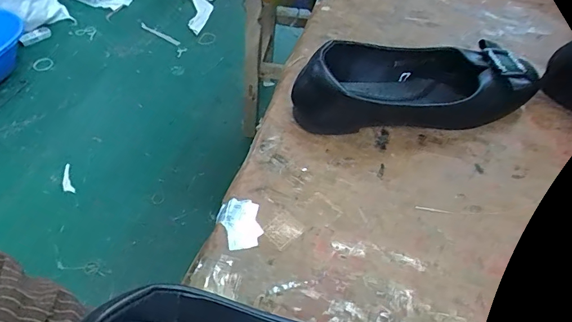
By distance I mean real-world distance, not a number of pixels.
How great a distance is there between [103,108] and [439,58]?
1264 mm

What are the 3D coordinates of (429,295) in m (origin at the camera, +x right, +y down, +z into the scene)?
(0.096, 0.090, 0.283)

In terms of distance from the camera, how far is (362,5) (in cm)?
50.7

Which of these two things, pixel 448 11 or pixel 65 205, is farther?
pixel 65 205

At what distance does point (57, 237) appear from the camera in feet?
3.460

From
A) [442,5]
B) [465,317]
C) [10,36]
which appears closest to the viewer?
[465,317]

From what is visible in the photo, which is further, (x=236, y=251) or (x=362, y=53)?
(x=362, y=53)

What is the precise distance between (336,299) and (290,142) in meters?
0.138

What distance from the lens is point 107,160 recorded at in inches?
49.05

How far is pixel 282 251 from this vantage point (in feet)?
0.975

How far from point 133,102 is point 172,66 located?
0.693 feet

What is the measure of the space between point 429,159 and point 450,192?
0.120 ft

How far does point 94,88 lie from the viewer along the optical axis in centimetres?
147.0

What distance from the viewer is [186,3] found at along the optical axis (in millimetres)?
1860

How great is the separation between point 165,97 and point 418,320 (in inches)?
51.58

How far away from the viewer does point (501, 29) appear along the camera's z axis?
500 mm

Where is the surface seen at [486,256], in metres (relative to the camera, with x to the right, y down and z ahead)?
(0.143, 0.068, 0.302)

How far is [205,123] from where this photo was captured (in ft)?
4.485

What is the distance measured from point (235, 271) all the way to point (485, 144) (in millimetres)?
244

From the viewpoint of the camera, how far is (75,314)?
0.340m

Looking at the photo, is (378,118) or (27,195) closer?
(378,118)

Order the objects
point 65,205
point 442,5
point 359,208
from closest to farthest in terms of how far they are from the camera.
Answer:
point 359,208, point 442,5, point 65,205

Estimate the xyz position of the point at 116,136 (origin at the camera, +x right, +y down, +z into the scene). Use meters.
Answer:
(-0.535, -0.077, 1.336)
